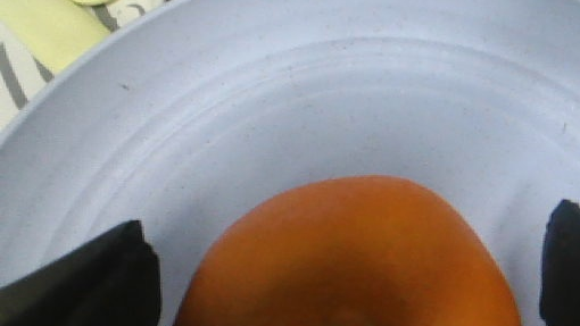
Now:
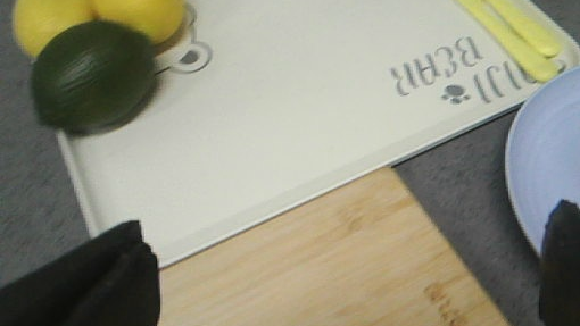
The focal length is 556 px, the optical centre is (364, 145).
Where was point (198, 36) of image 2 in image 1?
out of view
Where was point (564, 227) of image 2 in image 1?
on the gripper
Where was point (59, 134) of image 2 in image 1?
out of view
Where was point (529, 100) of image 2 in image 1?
out of view
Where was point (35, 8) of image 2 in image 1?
out of view
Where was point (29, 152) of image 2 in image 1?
out of view
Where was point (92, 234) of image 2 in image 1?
out of view
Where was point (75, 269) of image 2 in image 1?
on the gripper
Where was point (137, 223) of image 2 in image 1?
on the gripper
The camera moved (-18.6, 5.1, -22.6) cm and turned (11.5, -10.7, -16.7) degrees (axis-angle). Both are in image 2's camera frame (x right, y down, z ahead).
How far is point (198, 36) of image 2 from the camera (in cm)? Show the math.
In image 1: out of view, so can't triangulate
Depth by eye ≈ 45.9 cm
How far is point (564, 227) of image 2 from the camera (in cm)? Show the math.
In image 1: it moves with the camera, so can't triangulate
Depth by eye ≈ 9.8 cm
